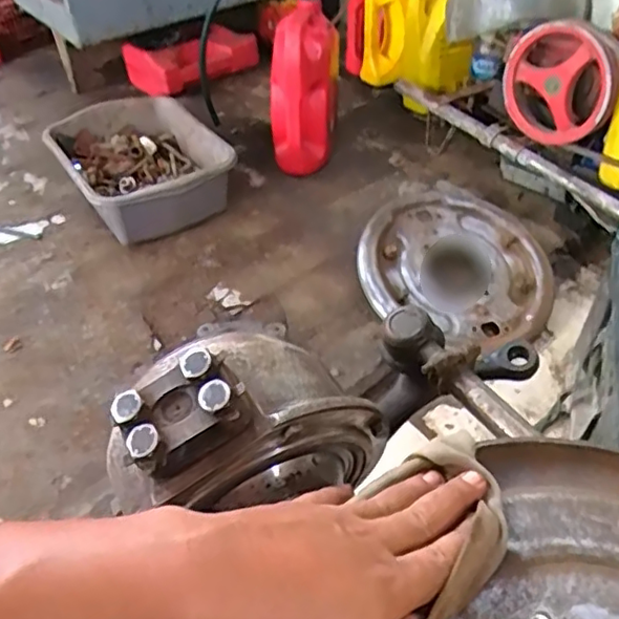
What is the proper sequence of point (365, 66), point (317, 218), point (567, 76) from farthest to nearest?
point (365, 66), point (317, 218), point (567, 76)

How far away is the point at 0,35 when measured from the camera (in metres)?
1.368

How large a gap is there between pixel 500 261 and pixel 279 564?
79.0 centimetres

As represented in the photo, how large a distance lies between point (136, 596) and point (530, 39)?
934 mm

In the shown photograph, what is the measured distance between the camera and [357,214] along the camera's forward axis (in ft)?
3.688

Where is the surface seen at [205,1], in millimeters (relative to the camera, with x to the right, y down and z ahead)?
(-192, -565, 1169)

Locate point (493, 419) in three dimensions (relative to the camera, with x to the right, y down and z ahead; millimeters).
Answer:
(122, 73, 423)

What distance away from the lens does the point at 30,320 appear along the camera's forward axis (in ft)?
3.046

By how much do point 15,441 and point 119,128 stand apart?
0.586 meters

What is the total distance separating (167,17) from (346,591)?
45.34 inches

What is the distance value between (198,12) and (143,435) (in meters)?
1.033

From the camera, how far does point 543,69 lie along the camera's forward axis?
0.958 metres

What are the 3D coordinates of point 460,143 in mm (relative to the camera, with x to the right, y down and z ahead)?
(292, -323, 1236)

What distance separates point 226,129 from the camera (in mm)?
1297

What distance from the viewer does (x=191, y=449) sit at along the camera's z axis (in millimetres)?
351

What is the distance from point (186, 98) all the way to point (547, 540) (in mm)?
1170

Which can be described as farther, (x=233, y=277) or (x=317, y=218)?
(x=317, y=218)

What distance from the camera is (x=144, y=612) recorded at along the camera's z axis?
22.6 cm

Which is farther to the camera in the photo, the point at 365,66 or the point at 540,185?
the point at 365,66

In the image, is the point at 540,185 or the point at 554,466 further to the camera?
the point at 540,185

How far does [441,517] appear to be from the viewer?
0.321m

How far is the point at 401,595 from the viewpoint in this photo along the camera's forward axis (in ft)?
0.908

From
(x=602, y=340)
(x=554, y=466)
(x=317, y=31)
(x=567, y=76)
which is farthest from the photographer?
(x=317, y=31)
